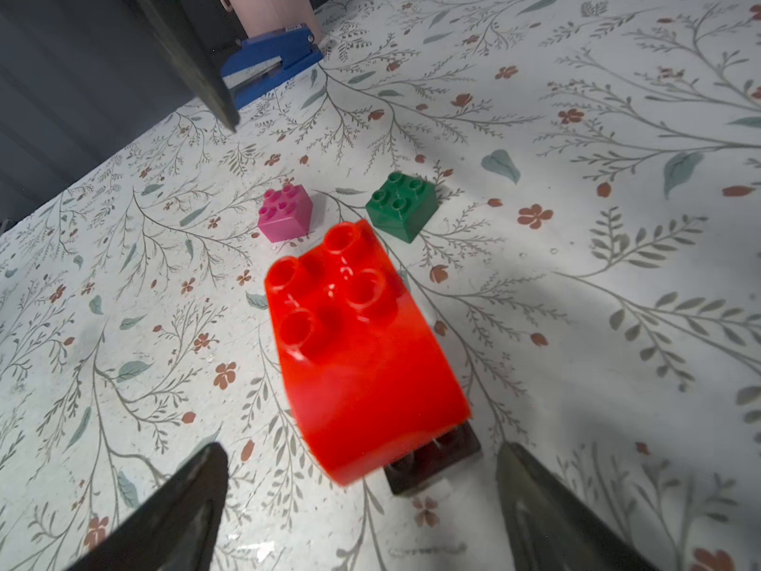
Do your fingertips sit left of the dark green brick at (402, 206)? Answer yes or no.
yes
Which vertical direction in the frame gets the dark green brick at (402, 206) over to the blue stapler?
up
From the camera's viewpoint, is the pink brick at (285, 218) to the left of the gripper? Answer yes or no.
yes
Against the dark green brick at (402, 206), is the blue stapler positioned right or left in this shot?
left
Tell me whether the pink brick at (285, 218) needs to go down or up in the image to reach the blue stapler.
up
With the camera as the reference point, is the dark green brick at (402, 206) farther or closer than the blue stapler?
closer
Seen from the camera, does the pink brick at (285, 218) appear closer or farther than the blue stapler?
closer
